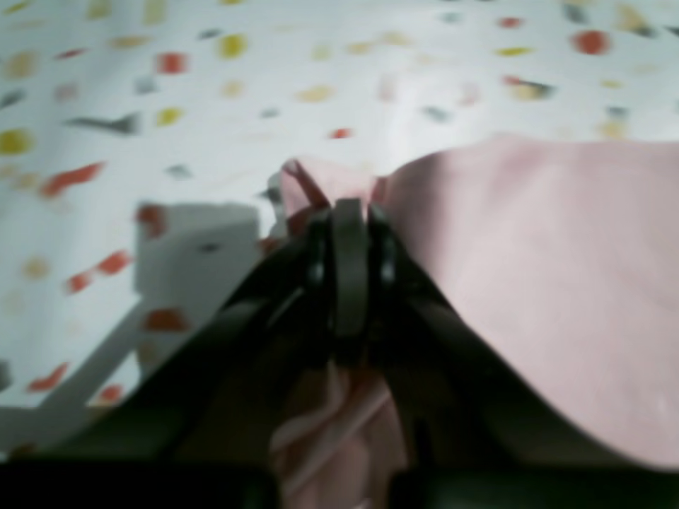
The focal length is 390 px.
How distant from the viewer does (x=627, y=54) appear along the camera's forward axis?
0.148 metres

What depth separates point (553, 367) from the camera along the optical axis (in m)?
0.120

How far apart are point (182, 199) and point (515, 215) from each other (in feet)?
0.372

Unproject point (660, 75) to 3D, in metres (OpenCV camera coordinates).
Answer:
(0.125, -0.069, 0.146)

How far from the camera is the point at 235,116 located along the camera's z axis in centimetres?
14.2

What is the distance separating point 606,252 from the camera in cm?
12.8

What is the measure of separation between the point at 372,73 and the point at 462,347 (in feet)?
0.383

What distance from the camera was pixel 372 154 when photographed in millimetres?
139

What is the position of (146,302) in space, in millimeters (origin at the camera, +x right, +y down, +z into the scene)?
(-61, 15, 123)

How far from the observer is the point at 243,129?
0.140 m

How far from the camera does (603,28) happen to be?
15.0cm

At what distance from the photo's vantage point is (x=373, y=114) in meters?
0.142

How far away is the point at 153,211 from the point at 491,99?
12.8 cm

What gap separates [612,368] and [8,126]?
22.3 cm
